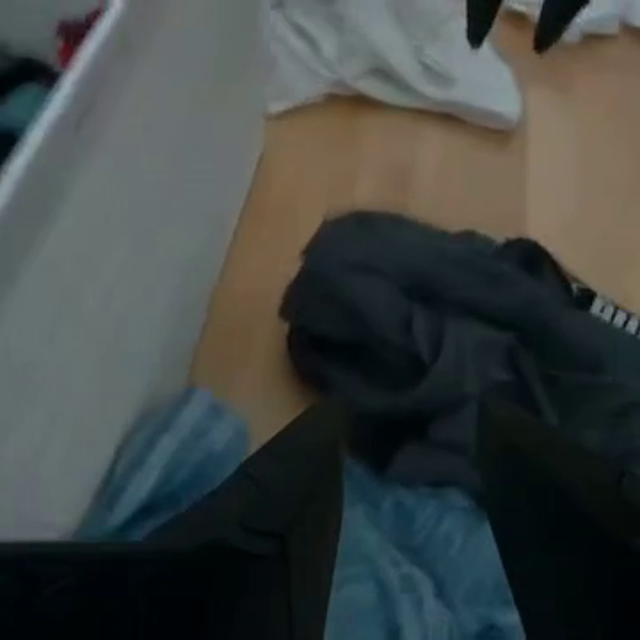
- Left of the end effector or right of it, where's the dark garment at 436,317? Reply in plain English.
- Relative to the gripper, the dark garment at 436,317 is on the right.
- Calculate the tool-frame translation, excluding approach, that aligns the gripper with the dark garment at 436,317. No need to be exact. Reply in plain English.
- The in-plane displacement from the gripper axis to the dark garment at 436,317 amounts to 3 centimeters right and 4 centimeters down.
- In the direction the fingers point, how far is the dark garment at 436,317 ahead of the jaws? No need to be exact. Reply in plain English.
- Along where the gripper points, the separation between its tips and the dark garment at 436,317 is 18 centimeters.
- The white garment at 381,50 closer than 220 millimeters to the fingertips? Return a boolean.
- false
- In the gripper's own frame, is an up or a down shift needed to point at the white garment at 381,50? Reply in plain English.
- For pointing at the white garment at 381,50, the required vertical shift in the tool frame is up.
